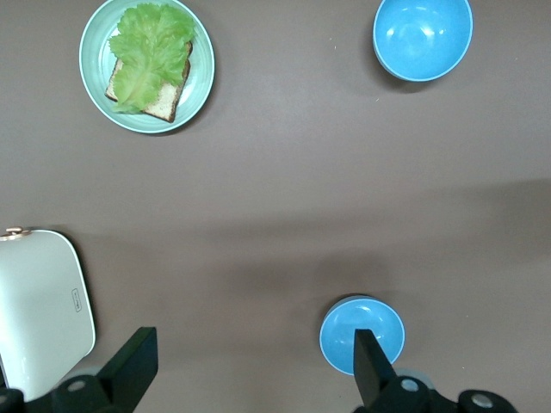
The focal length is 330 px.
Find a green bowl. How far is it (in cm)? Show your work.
Position in the image: (96, 59)
Opposite edges: (80, 66), (213, 66)
Size in pixels = 213 - 80 = 133 px
True size ≈ 19.7 cm
Distance = focal length × true size / size in pixels = 330 × 19.7 / 133 = 48.9 cm
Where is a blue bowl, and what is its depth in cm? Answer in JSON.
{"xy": [422, 36], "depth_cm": 48.6}
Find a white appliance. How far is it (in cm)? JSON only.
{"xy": [46, 320], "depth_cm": 45.8}
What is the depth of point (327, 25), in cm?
49.1
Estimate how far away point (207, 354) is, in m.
0.59
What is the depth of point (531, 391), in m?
0.59
